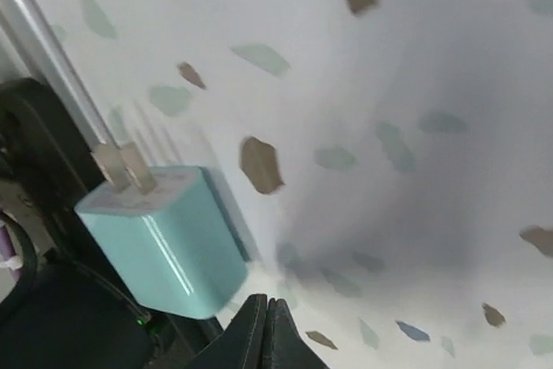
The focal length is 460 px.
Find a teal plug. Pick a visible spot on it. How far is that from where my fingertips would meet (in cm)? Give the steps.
Where the fingertips would meet: pixel (266, 306), depth ≈ 14.8 cm
Teal plug: pixel (165, 239), depth ≈ 13.1 cm
Ahead = object depth − fingertip depth = 13.1 − 14.8 = -1.7 cm
Right of the fingertips ≈ -2.8 cm
Down from the fingertips ≈ -2.2 cm
Total distance = √(ahead² + right² + down²) = √((-1.7)² + (-2.8)² + (-2.2)²) = 3.9 cm
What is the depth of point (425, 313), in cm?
13.6
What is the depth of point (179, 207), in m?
0.132
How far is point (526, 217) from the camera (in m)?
0.100
